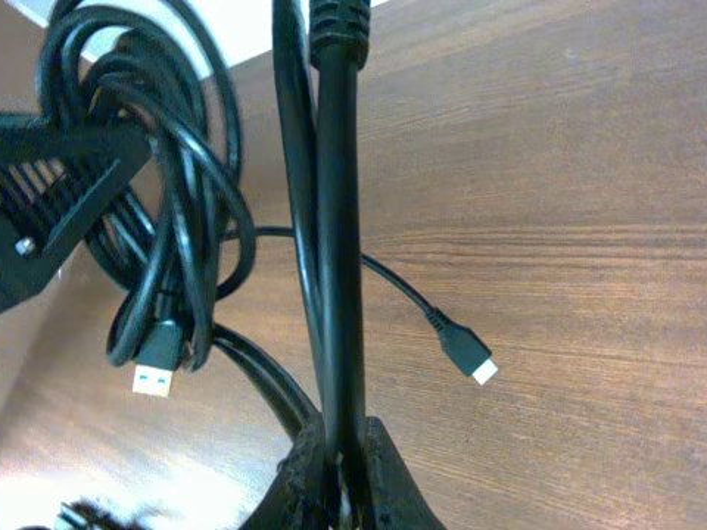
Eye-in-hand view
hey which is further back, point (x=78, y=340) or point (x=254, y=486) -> point (x=78, y=340)
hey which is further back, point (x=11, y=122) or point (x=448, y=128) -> point (x=448, y=128)
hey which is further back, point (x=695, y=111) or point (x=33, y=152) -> point (x=695, y=111)
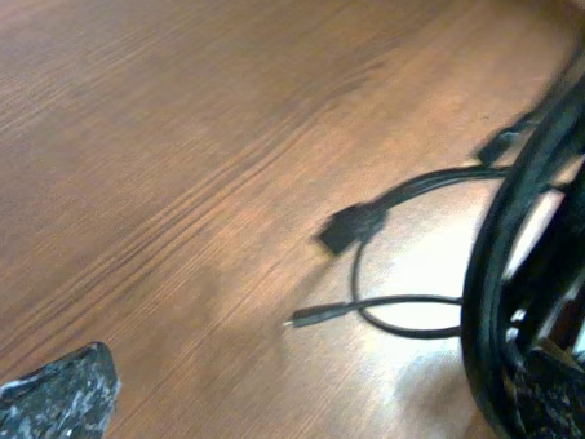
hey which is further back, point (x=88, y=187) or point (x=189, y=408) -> point (x=88, y=187)
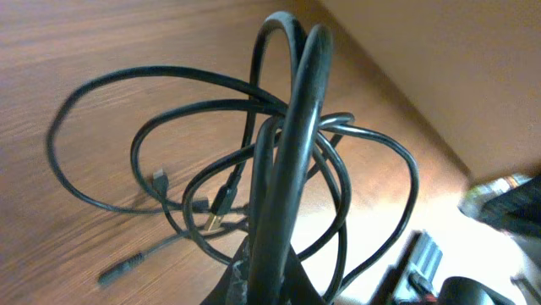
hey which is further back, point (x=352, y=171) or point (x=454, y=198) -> point (x=454, y=198)
